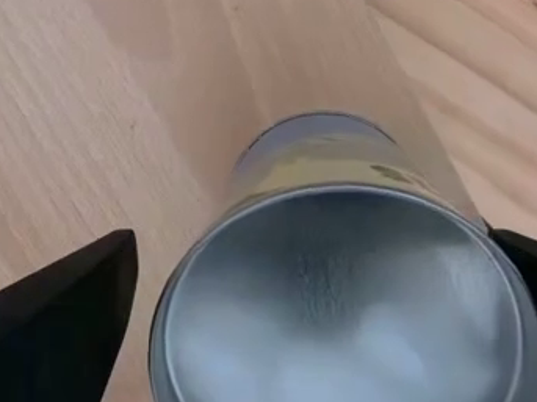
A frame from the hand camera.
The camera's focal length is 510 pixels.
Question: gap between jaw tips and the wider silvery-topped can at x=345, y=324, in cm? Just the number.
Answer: 2.4

